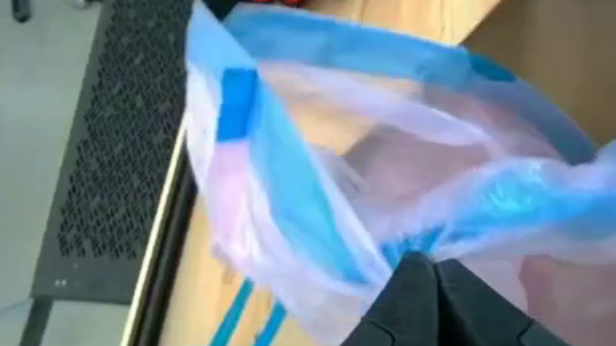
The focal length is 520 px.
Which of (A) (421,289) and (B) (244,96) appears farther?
(B) (244,96)

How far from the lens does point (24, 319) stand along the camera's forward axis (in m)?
1.627

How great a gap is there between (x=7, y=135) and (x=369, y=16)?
1.713 m

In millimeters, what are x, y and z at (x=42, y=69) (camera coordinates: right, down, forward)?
(-900, -354, 1963)

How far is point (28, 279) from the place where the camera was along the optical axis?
5.491 ft

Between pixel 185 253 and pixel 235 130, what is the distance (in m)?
0.407

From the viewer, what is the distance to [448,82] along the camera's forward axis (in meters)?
0.211

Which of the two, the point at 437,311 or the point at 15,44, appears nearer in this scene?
the point at 437,311

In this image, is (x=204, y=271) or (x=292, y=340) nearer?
(x=292, y=340)

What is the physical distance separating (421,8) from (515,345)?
530mm

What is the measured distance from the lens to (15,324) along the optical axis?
1633 mm

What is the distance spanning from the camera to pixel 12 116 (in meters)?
1.938

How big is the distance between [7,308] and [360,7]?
1.548 metres

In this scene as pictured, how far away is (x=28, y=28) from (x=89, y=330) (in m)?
1.168

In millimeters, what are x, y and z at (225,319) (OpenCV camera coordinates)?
(-68, 124, 448)

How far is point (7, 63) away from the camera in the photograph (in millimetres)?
2039

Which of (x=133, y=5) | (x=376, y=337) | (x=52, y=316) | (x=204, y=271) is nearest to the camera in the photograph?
(x=376, y=337)

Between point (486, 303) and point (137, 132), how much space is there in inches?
34.64

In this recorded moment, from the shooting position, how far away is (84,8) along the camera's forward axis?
1.992 metres

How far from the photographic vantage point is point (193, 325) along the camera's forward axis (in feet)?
1.732

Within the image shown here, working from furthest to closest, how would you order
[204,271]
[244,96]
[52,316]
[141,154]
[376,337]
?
[52,316] > [141,154] > [204,271] > [244,96] > [376,337]

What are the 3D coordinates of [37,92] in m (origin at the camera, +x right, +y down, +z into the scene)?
(-0.904, -0.272, 1.934)

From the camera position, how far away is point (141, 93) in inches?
36.36
